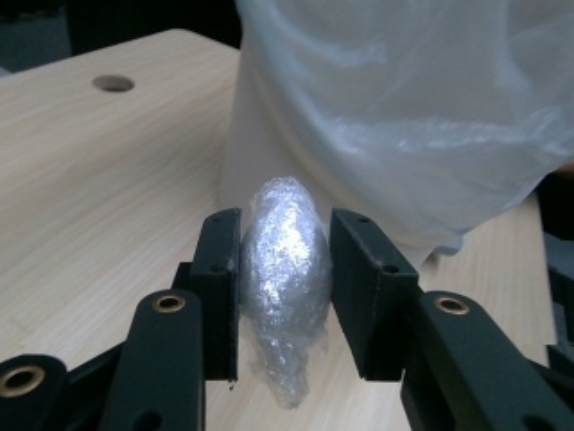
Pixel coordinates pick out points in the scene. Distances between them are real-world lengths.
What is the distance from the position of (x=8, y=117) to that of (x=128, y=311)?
10.30 inches

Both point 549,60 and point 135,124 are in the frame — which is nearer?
point 549,60

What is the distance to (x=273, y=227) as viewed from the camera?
0.09m

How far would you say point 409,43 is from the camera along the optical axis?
0.19 metres

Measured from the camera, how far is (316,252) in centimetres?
8.8

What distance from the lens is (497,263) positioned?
0.39 m

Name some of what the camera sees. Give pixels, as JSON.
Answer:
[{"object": "clear liner", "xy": [426, 99]}]

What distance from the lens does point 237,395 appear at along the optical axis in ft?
0.74

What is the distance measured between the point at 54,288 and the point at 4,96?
0.883ft

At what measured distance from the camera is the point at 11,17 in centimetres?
203.2

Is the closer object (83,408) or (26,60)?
(83,408)

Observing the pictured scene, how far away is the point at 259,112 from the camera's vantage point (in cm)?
23.8

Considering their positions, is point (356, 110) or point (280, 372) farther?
point (356, 110)

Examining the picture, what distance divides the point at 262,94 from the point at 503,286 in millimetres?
283

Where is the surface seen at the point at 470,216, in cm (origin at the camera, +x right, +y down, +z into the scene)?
(11.0, 0.1, 24.5)

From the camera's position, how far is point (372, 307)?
7.6 cm

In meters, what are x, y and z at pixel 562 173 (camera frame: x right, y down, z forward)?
(0.314, -0.048, 0.474)

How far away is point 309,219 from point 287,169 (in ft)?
0.53
